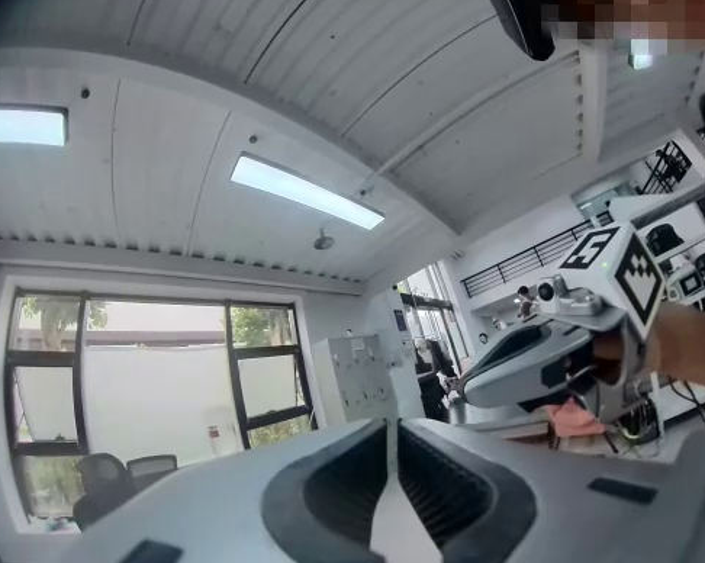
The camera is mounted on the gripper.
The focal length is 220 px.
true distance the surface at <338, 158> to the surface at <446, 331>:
5.771 m.
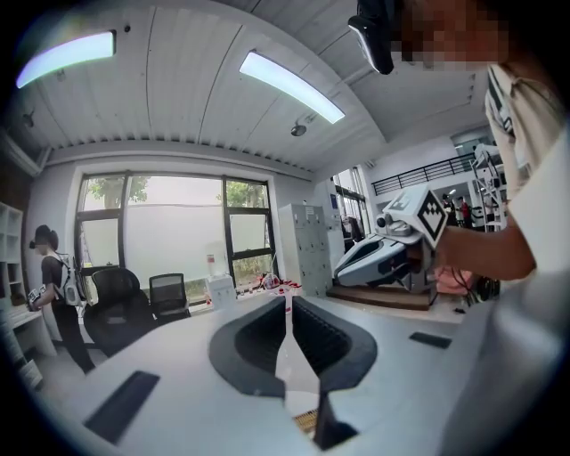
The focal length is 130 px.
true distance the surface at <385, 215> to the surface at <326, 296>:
2.772 m.
